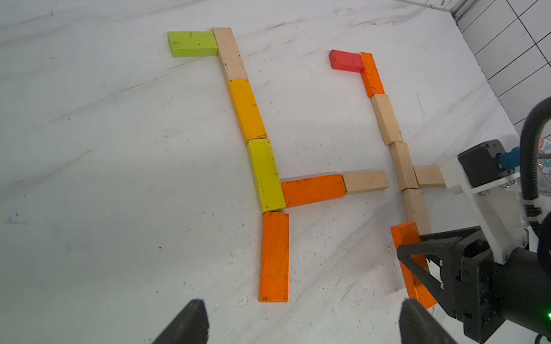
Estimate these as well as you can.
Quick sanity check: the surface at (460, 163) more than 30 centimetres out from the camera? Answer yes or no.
No
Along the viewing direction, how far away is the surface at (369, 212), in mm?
About 373 millimetres.
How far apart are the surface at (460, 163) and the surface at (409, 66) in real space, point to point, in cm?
About 37.7 centimetres, straight-line.
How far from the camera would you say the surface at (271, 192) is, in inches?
It's roughly 12.8 inches from the lens.
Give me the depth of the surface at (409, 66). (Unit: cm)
Roughly 52.7 centimetres from the viewpoint.
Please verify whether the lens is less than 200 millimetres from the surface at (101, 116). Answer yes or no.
No
